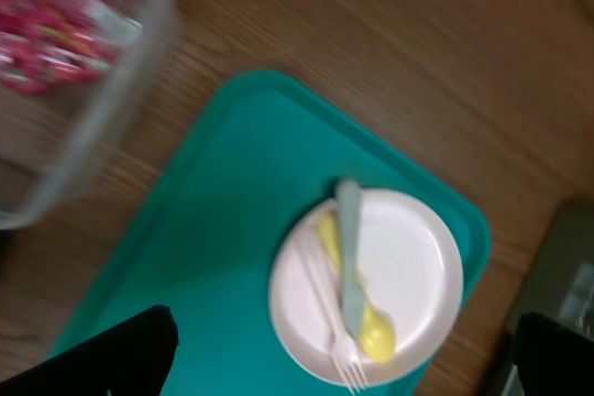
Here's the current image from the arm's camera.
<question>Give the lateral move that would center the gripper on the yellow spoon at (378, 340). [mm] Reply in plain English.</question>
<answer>Taken left-right from the claw, the yellow spoon at (378, 340) is located 32 mm right.</answer>
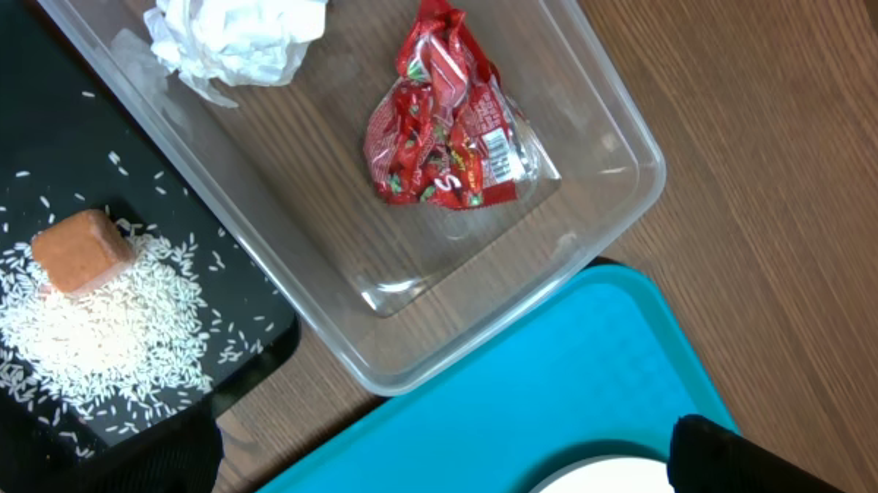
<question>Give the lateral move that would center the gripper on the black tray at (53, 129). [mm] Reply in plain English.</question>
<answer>Taken left-right from the claw, the black tray at (53, 129) is located 227 mm left.</answer>
